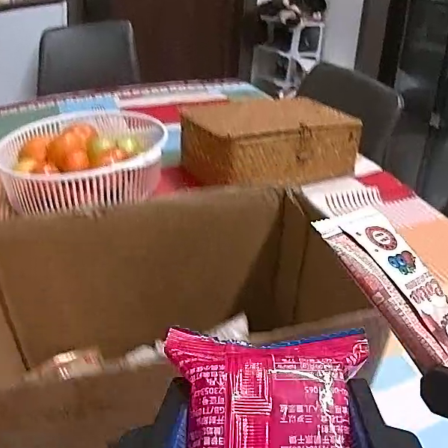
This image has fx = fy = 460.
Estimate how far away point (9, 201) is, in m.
0.59
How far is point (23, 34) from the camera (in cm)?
150.9
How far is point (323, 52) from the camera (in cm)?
216.3
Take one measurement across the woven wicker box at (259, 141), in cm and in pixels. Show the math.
Real size: about 27.9 cm
Endpoints: (181, 141), (359, 141)
Size in the image = 359 - 181 = 178 px
